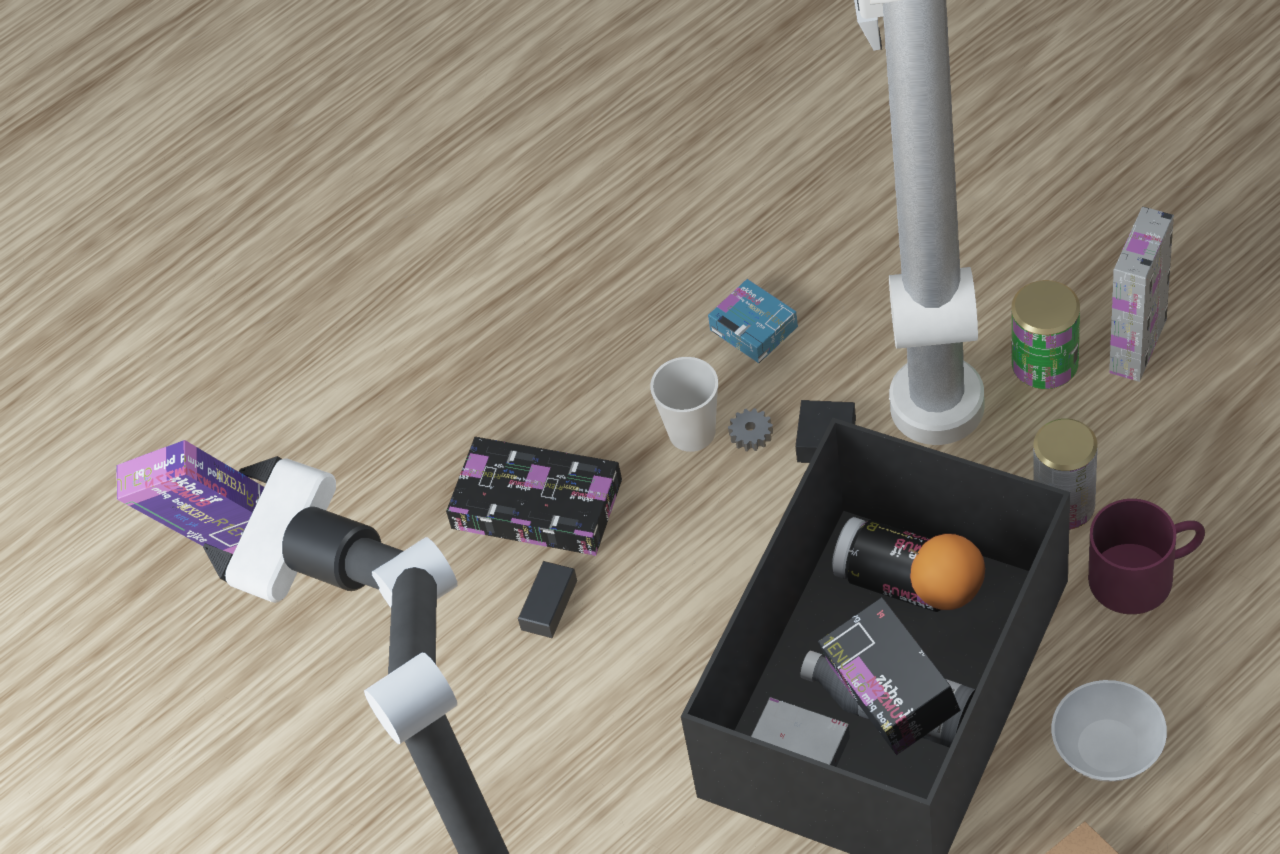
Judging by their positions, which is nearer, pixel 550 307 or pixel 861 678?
pixel 861 678

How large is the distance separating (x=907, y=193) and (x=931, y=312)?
156 mm

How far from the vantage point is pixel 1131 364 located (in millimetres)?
3108

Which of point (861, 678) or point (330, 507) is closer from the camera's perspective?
point (861, 678)

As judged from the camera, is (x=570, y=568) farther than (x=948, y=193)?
Yes

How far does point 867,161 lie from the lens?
3.352 m

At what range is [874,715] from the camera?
2.781m

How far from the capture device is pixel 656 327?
127.76 inches

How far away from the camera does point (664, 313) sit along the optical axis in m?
3.255

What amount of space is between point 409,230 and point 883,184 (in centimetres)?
56.5

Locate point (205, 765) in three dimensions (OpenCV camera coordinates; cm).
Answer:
(-45.7, 35.6, 297.9)

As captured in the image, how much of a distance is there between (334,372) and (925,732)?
0.855m

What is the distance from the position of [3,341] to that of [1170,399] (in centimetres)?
135.6

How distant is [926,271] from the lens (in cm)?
291.4

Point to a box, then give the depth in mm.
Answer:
(753,320), 3197 mm

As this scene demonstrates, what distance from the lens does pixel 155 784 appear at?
297.2 centimetres

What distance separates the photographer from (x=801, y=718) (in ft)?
9.499

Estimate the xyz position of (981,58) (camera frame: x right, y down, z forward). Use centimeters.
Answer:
(41.3, -44.6, 342.5)
